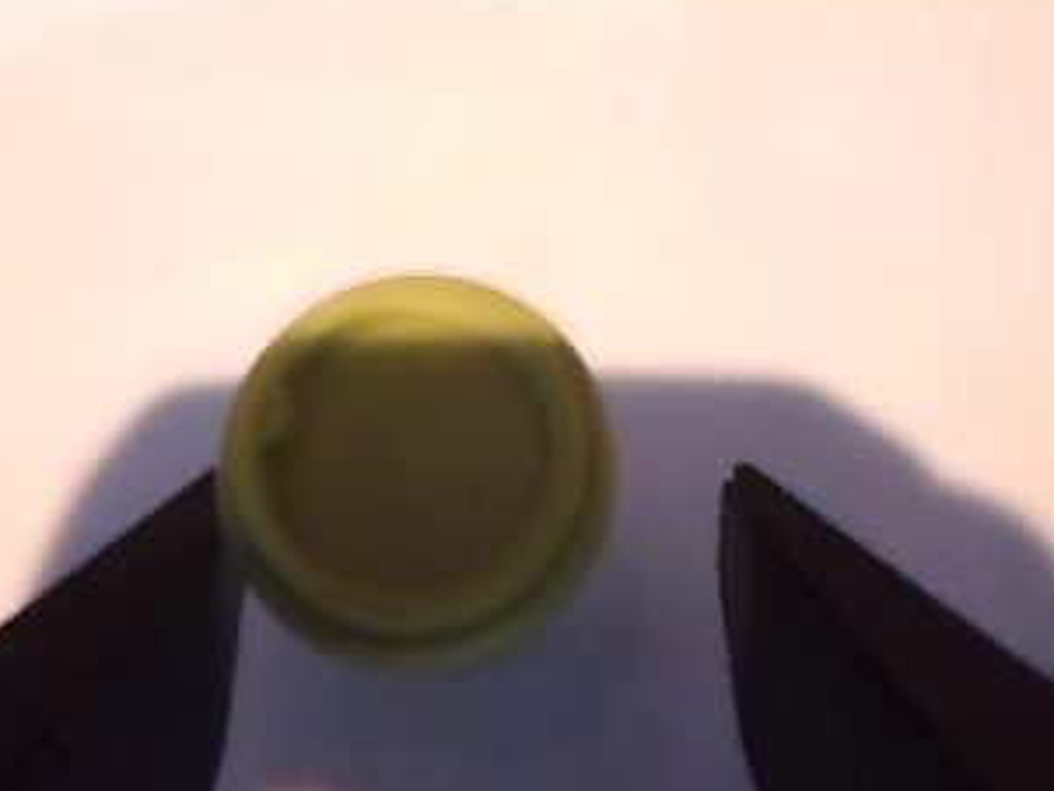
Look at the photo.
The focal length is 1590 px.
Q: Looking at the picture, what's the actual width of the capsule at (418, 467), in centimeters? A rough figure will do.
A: Approximately 3 cm.
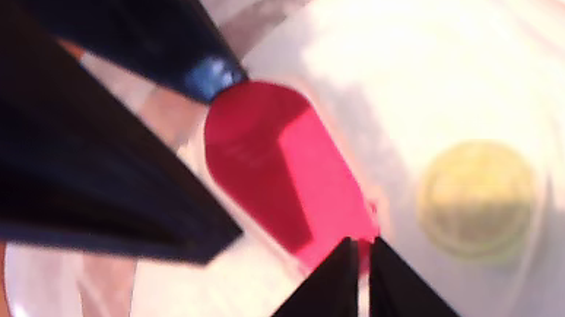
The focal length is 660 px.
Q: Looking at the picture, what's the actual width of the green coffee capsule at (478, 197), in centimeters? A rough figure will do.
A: Approximately 3 cm.
